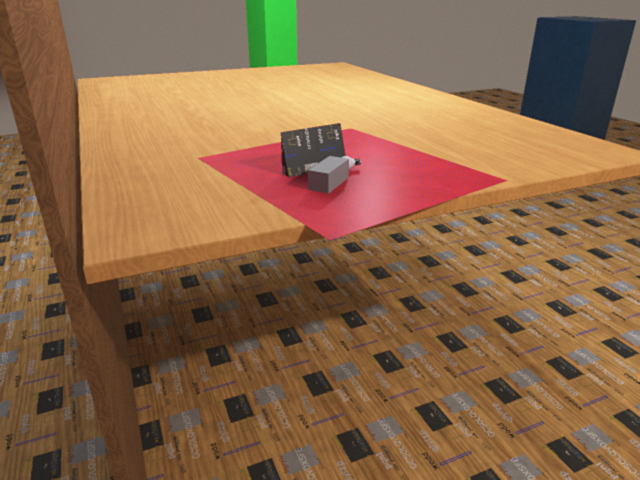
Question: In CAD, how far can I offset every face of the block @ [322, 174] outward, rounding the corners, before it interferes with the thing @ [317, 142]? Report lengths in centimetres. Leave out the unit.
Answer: 3

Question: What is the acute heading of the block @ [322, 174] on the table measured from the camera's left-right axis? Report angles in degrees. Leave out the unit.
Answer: 64

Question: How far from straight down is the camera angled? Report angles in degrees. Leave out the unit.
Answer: 63

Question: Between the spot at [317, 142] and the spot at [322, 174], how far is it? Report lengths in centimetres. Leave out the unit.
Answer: 14

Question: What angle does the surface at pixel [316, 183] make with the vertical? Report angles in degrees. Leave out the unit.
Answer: 0

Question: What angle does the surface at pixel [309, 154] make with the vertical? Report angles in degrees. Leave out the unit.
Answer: 19

